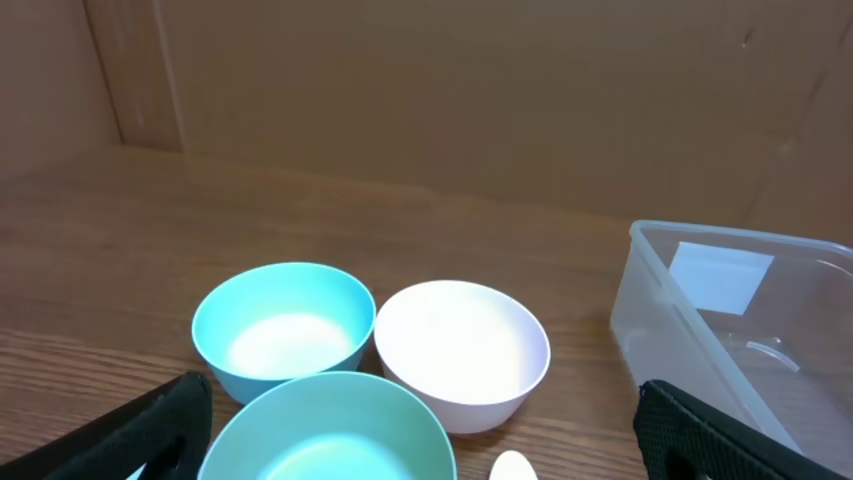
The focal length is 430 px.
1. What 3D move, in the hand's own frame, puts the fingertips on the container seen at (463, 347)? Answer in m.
0.028 meters to the right, 0.153 meters down and 0.200 meters forward.
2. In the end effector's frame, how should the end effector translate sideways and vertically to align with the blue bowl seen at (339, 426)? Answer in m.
0.053 meters to the left and 0.140 meters down.
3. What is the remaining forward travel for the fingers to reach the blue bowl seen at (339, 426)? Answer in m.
Roughly 0.112 meters.
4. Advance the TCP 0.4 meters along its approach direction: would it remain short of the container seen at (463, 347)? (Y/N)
N.
